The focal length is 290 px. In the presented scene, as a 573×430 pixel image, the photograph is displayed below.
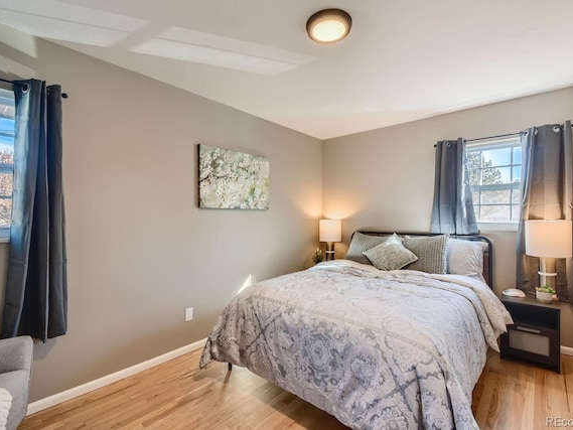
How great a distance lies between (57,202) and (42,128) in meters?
0.48

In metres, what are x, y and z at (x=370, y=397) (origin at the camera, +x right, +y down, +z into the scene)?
(0.42, 0.91, 1.48)

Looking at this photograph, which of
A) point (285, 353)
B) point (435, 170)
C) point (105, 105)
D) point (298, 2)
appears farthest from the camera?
point (435, 170)

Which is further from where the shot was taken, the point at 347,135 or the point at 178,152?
the point at 347,135

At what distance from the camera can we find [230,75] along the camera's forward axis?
8.03 feet

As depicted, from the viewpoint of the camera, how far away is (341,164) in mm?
4222

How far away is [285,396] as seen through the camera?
6.83 feet

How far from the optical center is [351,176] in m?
4.11

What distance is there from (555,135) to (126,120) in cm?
369

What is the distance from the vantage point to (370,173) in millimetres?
3931

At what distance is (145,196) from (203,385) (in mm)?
1568

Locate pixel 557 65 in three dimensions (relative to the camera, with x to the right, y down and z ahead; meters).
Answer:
(2.10, -1.15, 2.27)

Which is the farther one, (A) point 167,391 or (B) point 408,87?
(B) point 408,87

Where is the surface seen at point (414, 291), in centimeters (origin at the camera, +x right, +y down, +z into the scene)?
(93, 55, 213)

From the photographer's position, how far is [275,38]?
1.93 meters

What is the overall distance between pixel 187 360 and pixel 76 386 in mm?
823

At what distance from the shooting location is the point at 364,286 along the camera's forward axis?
7.46ft

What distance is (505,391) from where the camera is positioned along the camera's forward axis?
209 centimetres

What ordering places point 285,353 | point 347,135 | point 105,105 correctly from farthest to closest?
point 347,135
point 105,105
point 285,353

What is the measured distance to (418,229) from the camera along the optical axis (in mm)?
3516

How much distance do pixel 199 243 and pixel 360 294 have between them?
1.62 meters

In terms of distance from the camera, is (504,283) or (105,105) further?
(504,283)

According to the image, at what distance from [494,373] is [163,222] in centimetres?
302
